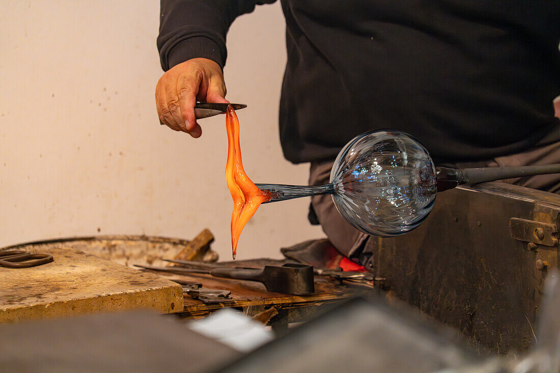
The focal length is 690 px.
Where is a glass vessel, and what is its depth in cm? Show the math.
Position in the image: (375, 183)
Edges: (259, 189), (436, 178)
Apparent span = sqrt((436 - 259)**2 + (189 - 178)**2) = 177 px
True span ~ 23.0 cm
Depth = focal length * true span / apparent span = 690 * 23.0 / 177 = 89.7 cm
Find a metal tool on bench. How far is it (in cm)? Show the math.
Position in the image: (316, 270)
Edges: (163, 260), (382, 279)
Apparent span = sqrt((382 - 163)**2 + (279 - 260)**2) = 220 px
True span ~ 37.9 cm
Depth = focal length * true span / apparent span = 690 * 37.9 / 220 = 118.9 cm
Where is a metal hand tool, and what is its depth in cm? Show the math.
Position in the image: (265, 277)
Edges: (136, 265), (314, 283)
Apparent span = sqrt((314 - 136)**2 + (283 - 265)**2) = 179 px
True span ~ 28.4 cm
Depth = focal length * true span / apparent span = 690 * 28.4 / 179 = 109.5 cm
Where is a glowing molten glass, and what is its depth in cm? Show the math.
Position in the image: (239, 182)
Edges: (230, 105), (234, 257)
Apparent span = sqrt((234 - 230)**2 + (257 - 105)**2) = 152 px
True span ~ 19.2 cm
Depth = focal length * true span / apparent span = 690 * 19.2 / 152 = 87.2 cm
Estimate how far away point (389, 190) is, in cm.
88.3
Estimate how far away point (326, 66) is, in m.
1.35
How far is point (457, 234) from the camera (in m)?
1.00
